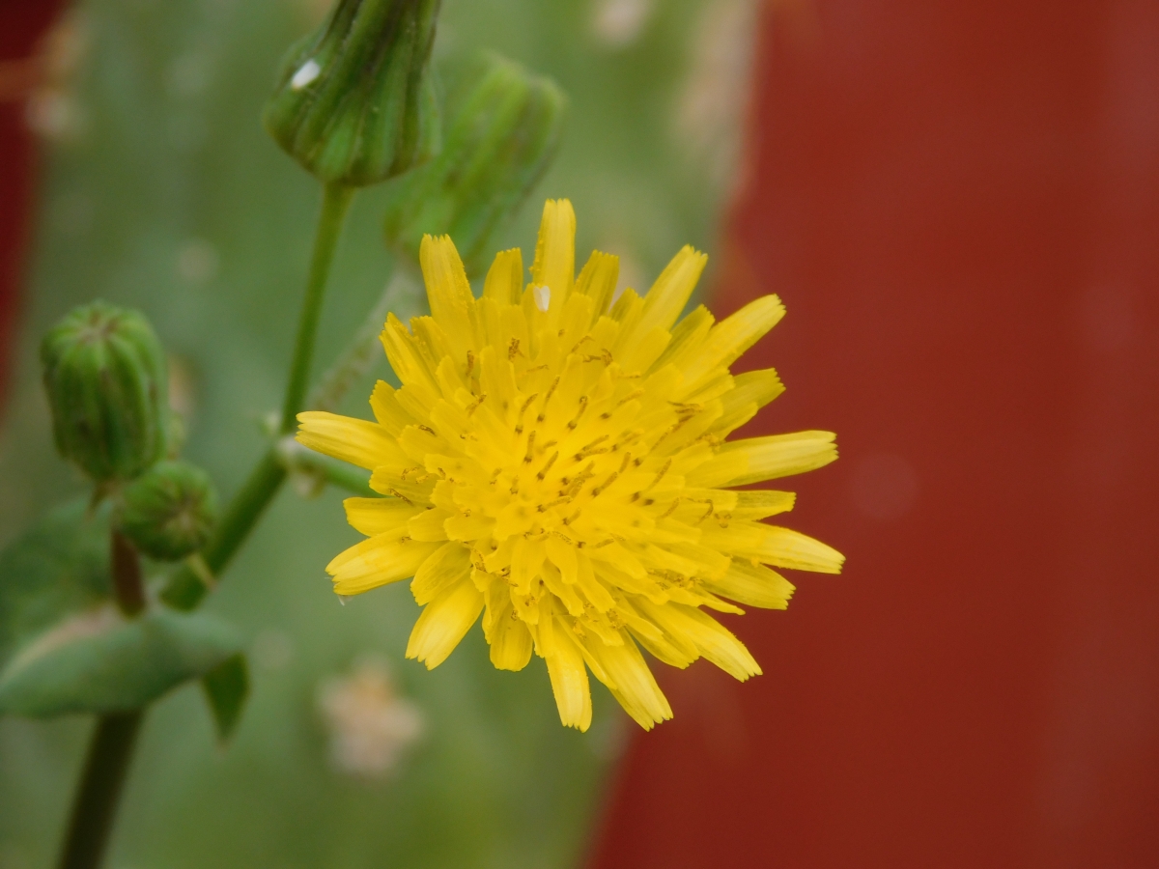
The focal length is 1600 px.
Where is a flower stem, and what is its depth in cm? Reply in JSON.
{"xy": [290, 406], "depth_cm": 7.1}
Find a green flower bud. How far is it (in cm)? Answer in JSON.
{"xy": [480, 160], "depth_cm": 7.7}
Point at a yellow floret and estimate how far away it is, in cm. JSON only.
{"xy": [572, 474], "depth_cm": 7.4}
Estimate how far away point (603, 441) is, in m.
0.073
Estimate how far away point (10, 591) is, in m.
0.077
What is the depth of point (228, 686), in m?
0.076
